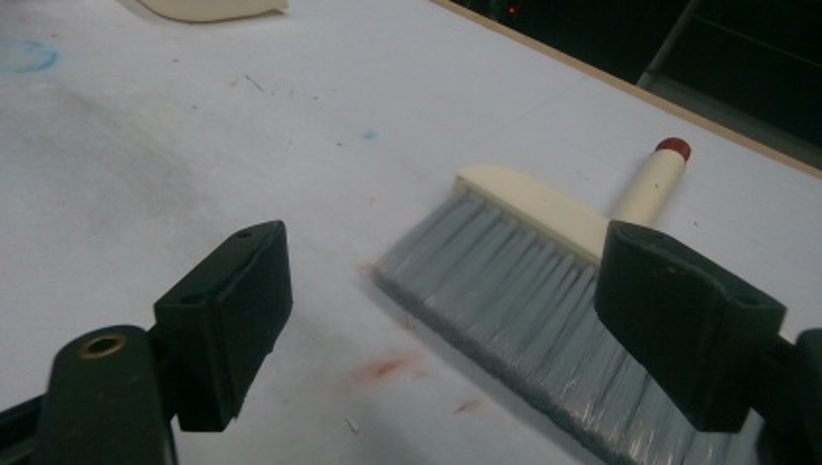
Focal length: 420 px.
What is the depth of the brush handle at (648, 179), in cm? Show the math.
Real size ≈ 2.1 cm
Opposite edges: (637, 173), (669, 191)
Apparent size = √((669 − 637)² + (191 − 173)²) = 37 px
Depth = focal length × real size / apparent size = 420 × 2.1 / 37 = 23.8 cm
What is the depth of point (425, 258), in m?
0.180
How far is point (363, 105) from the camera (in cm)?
27.7
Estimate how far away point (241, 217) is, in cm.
18.4
